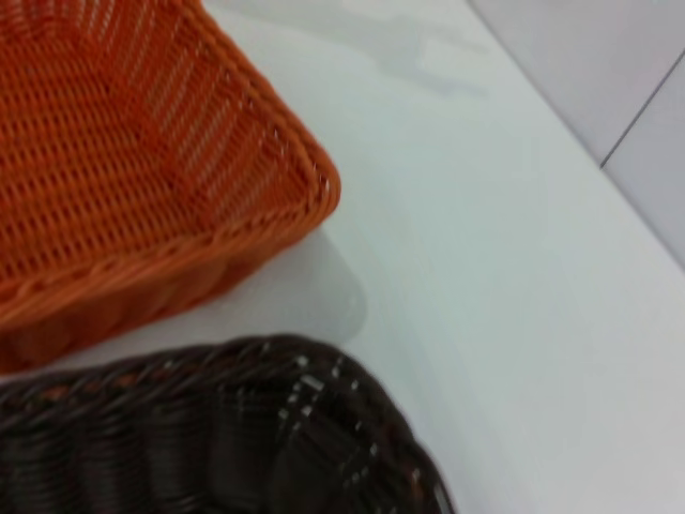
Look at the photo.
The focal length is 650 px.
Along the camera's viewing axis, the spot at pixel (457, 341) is 372 millimetres out.
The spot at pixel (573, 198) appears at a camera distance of 484 millimetres.
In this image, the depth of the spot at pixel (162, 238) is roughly 353 millimetres.
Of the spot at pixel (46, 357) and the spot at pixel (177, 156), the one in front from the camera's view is the spot at pixel (46, 357).
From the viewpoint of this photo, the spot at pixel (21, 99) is 391 millimetres away.
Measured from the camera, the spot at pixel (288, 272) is 373 millimetres away.
